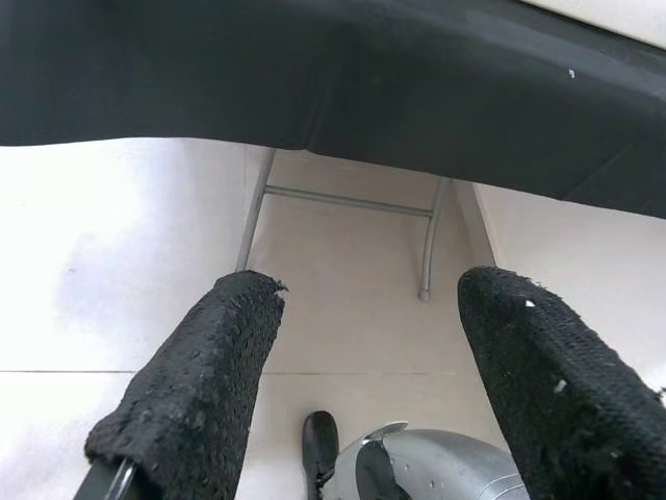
Input: Looking at this photo, is point (171,225) or point (394,46) farther from where the picture was taken? Reply in plain English.
Output: Depth comparison of point (171,225) and point (394,46): the farther is point (171,225).
Input: hey which is further back, point (109,347) or point (11,109)
Reply in plain English.
Output: Between point (11,109) and point (109,347), the one that lies farther from the camera is point (109,347).
Input: Distance of point (11,109) relative to point (110,217)? Reply in plain English.
Output: The vector from point (110,217) to point (11,109) has a length of 70.6 cm.
Input: From point (162,204), how far is point (231,457)? Reply in plain English.
Output: Measured point to point, point (162,204) and point (231,457) are 89.9 cm apart.
Input: Work out which of point (231,457) and point (110,217) is closer to the camera. Reply in plain English.
Output: Depth-wise, of point (231,457) and point (110,217), the nearer is point (231,457).
Input: How far is point (109,347) located from point (171,225)? Reply in plain English.
Output: A string stretched from point (109,347) to point (171,225) would measure 26.6 cm.
